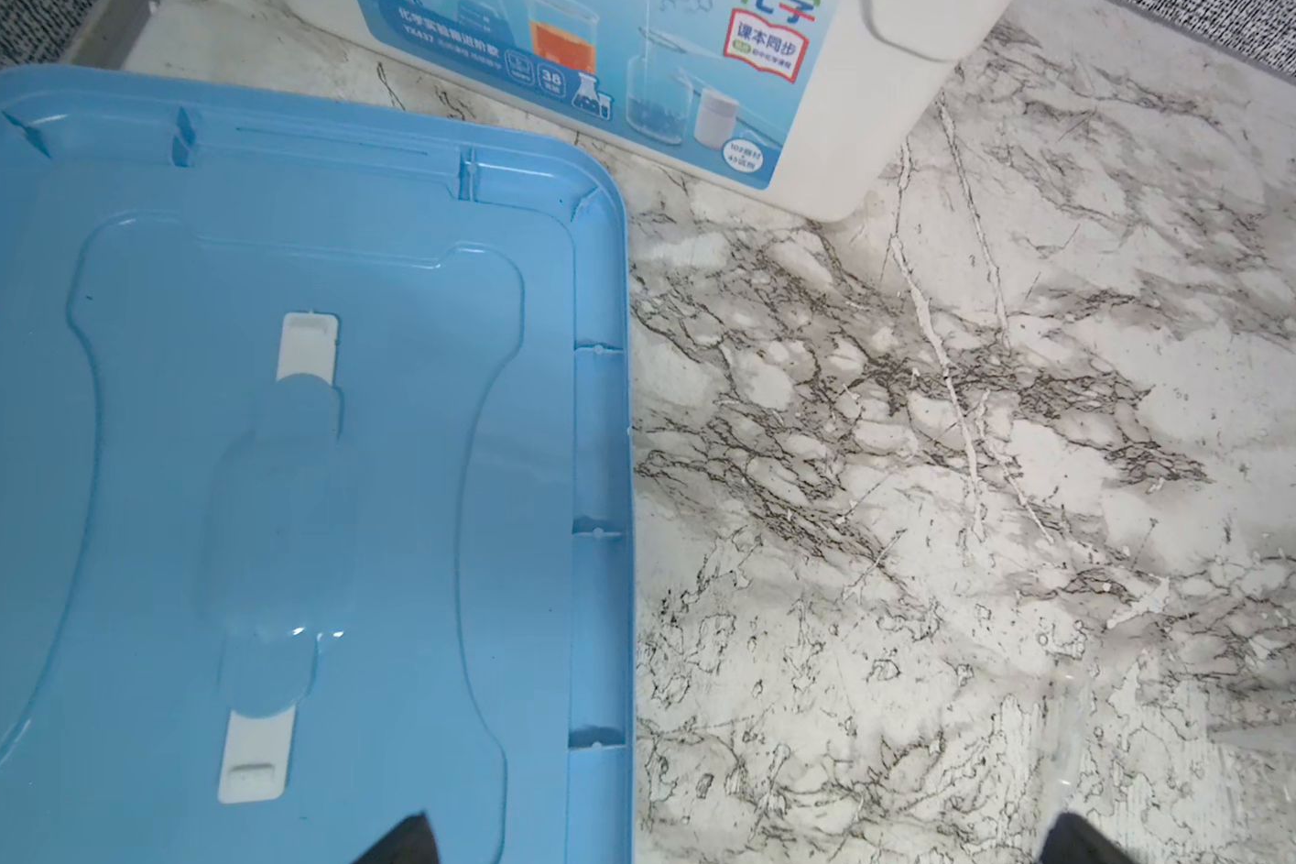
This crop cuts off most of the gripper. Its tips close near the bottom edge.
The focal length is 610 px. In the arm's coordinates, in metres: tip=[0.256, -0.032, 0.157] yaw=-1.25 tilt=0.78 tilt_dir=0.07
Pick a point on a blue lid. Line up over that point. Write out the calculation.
Blue lid: at (114, 509)
Spot straight below the gripper: (635, 763)
Offset right in the image ≈ -0.180 m
Offset up in the image ≈ 0.080 m
Image right, in the arm's axes = (cos(yaw), sin(yaw)) = (cos(-1.25), sin(-1.25)) = (0.315, -0.949)
Image up, in the arm's axes = (-sin(yaw), cos(yaw)) = (0.949, 0.315)
Move = offset right * image right + offset up * image up = -0.180 * (0.315, -0.949) + 0.080 * (0.949, 0.315) = (0.019, 0.196) m
Goal = tip + move = (0.256, -0.032) + (0.019, 0.196) = (0.275, 0.164) m
Length of the move = sqrt(0.019^2 + 0.196^2) = 0.197 m
Lined up to begin with (within 0.02 m)? 0.197 >= 0.02, so no
